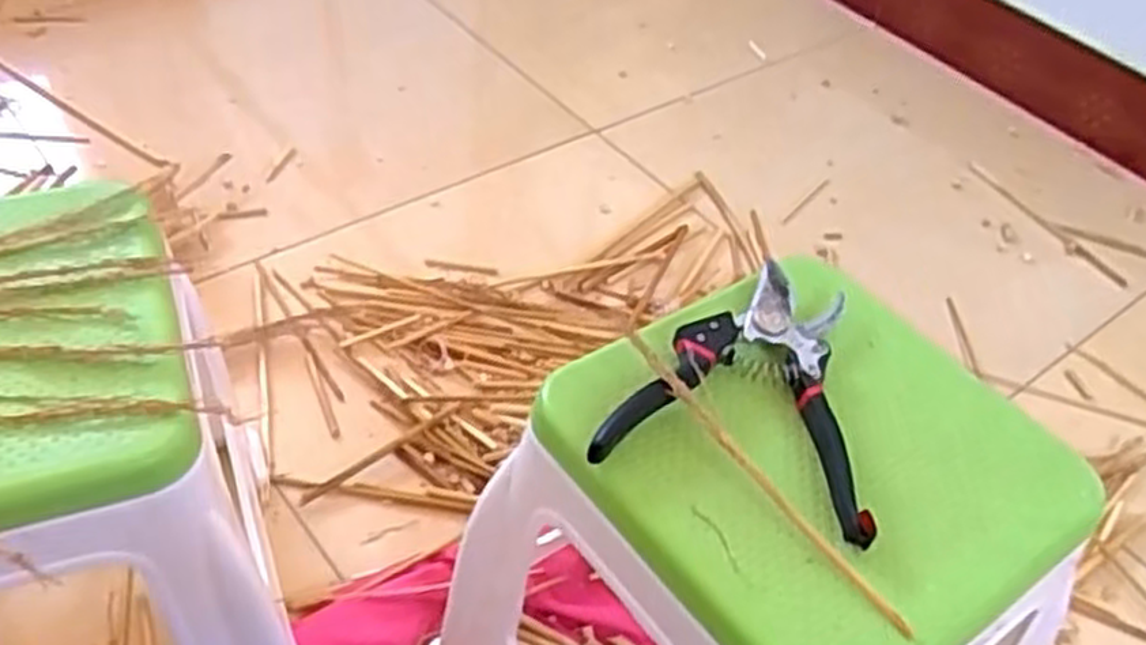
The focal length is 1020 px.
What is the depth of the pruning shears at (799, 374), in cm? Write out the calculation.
Edges: (590, 440), (878, 531)
Physical size parallel to the image plane ≈ 16.6 cm
Size in the image = √((878 - 590)² + (531 - 440)²) = 302 px
Distance = focal length · physical size / size in the image = 1020 · 16.6 / 302 = 56.1 cm
